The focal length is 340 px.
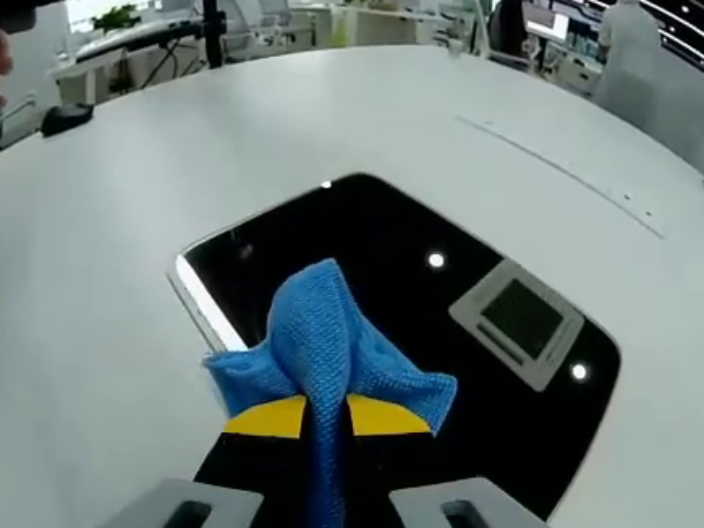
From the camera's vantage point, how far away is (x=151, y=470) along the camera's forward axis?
102mm

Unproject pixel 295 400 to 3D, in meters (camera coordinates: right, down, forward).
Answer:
(-0.017, 0.045, 0.104)

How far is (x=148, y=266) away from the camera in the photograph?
0.180m

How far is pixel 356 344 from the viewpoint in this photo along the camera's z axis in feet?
0.421

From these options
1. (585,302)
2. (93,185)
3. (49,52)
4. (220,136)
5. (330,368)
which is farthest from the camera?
(49,52)

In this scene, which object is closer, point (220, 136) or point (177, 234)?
point (177, 234)

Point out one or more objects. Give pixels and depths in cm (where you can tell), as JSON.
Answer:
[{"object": "crumpled blue microfibre cloth", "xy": [329, 355], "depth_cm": 11.8}, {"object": "dark rectangular mirror", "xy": [418, 279]}]

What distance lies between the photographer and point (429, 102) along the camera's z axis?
42.8 centimetres

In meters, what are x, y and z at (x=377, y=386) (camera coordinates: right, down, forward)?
(0.010, 0.043, 0.116)

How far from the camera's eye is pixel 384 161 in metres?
0.288

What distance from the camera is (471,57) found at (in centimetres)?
82.3

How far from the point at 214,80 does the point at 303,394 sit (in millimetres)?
560

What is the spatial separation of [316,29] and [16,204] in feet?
14.781

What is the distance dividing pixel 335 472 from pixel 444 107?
0.446m

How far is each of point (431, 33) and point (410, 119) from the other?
182.75 inches

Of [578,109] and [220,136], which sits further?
[578,109]

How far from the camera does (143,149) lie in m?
0.291

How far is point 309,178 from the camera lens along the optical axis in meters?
0.258
